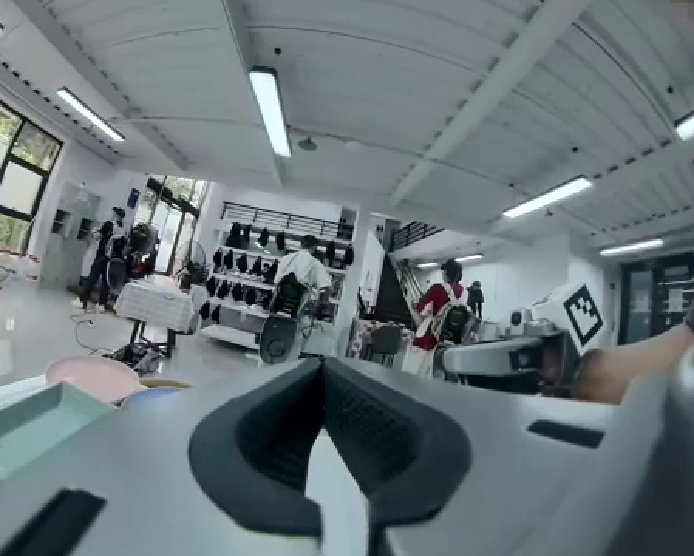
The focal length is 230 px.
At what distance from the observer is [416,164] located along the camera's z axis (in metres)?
2.83

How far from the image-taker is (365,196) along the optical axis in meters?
3.99

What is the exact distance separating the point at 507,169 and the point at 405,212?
1.88m

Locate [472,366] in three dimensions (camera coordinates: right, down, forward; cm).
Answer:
(11.6, 8.4, 20.2)

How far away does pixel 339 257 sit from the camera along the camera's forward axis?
11.267 ft

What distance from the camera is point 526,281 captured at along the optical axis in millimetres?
4406

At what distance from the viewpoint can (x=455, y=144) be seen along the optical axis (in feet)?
6.57

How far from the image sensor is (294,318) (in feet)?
6.68

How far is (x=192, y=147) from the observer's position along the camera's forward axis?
2.97 m

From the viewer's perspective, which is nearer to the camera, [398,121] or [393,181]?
[398,121]

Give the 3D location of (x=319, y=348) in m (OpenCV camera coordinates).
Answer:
(-0.279, 0.731, 2.370)

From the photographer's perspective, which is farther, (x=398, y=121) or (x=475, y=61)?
(x=398, y=121)

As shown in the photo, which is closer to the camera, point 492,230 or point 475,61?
point 475,61

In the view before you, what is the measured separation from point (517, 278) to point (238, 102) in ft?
19.56

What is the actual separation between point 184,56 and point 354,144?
77.99 inches

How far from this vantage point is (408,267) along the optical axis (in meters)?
6.41

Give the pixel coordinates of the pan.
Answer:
(39, 427)

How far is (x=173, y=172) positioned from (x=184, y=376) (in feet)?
12.77
